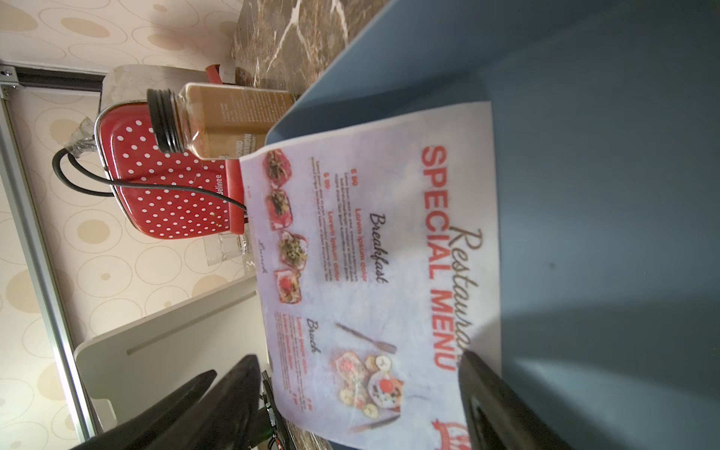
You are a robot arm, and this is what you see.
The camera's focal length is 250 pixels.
Between point (148, 373) and point (601, 224), what's closest to the camera?

point (601, 224)

How far does point (248, 347) lie from the point of view of this shot (m)?

0.390 meters

Does the gap between the lens and point (255, 68) exceed 0.2 meters?

yes

distance camera point (104, 137)
Answer in m.

0.340 meters

How distant is point (248, 347) from point (601, 224) (m)?

0.439 meters

Depth of point (437, 198) from the viewer (m)?

0.089 meters

